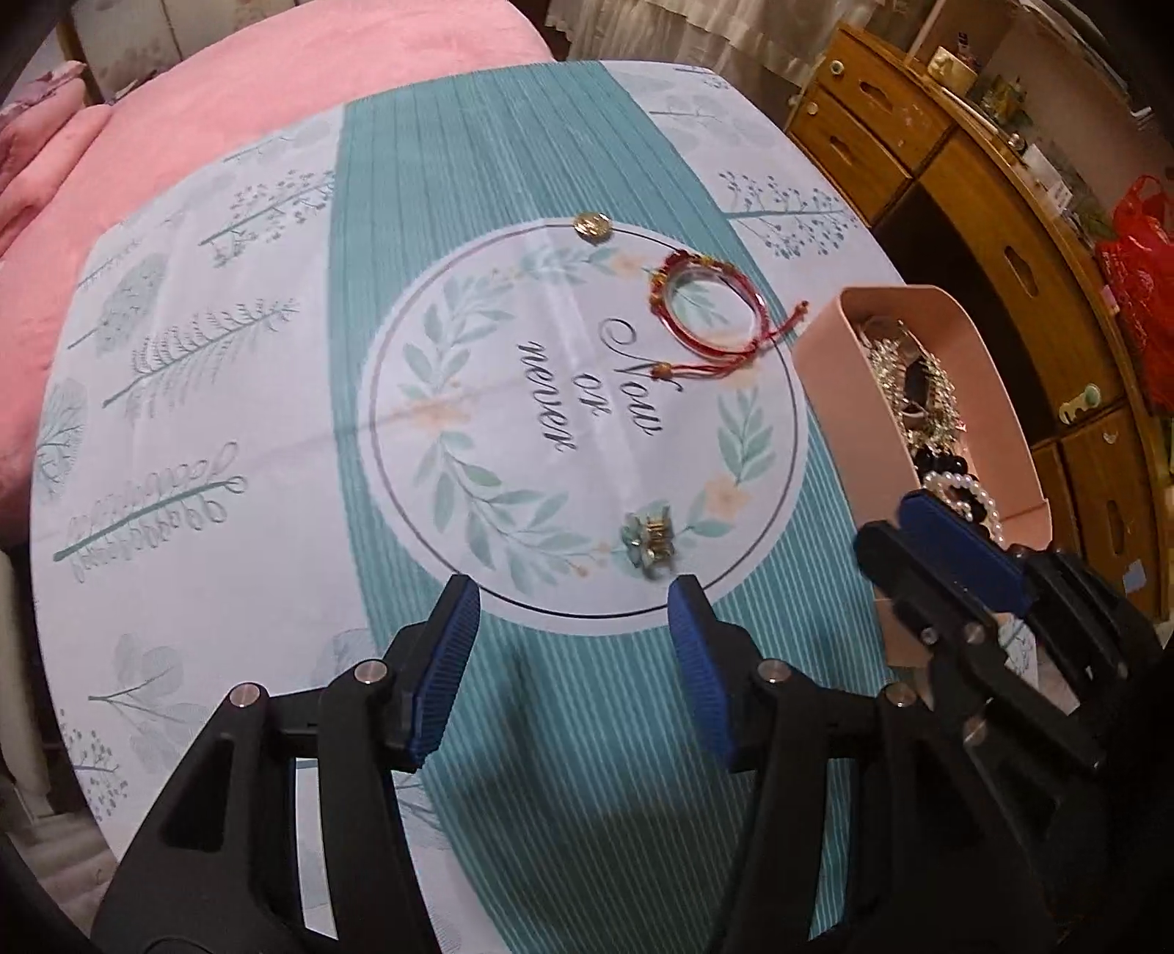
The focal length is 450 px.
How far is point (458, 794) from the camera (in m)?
0.135
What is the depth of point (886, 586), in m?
0.103
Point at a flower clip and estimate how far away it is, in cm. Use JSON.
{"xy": [650, 547], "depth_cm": 16.2}
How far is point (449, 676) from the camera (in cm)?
8.9
